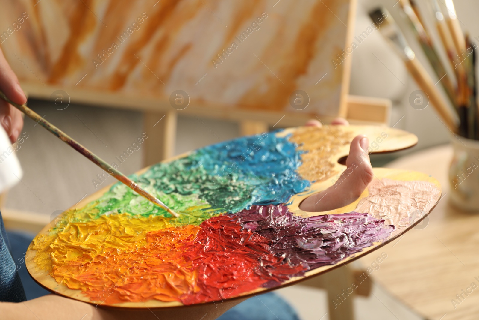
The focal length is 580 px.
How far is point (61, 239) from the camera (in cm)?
53.1
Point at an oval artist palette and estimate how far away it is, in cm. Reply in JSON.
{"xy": [227, 220], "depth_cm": 53.3}
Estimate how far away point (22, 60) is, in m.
1.01
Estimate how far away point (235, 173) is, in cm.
62.3
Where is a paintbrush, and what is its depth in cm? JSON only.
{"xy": [412, 64], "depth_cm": 77.5}
